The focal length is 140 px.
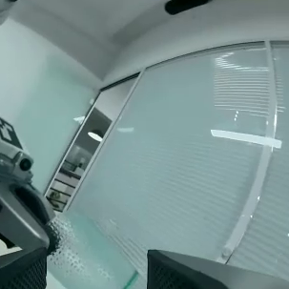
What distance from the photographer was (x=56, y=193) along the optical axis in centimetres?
198.4

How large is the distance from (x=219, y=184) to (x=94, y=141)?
1.945m

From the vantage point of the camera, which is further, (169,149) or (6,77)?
(6,77)

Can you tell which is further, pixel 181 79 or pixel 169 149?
pixel 181 79

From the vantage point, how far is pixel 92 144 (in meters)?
2.177

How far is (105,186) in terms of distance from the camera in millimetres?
947

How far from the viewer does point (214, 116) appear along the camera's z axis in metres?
0.784

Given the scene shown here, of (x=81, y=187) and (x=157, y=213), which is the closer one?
(x=157, y=213)

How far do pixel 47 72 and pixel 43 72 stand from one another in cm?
5.2

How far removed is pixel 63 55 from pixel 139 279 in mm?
2554

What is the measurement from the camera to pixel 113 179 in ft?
3.098

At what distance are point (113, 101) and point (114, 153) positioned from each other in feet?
4.068

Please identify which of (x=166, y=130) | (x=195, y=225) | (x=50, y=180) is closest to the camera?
(x=195, y=225)

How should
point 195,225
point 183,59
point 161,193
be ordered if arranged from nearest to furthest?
point 195,225 < point 161,193 < point 183,59

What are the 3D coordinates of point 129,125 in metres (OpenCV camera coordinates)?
(-0.115, -0.151, 1.168)

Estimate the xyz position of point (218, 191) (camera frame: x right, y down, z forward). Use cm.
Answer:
(30.6, 17.0, 57.2)

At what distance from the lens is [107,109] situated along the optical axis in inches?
88.75

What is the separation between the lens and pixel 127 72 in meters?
1.767

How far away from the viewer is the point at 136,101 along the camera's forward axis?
4.232 feet

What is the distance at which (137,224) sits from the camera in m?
0.661

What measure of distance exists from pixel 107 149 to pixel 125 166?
30.9 cm

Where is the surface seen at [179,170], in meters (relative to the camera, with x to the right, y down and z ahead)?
(0.173, 0.120, 0.724)

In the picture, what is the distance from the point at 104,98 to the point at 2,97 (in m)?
1.447
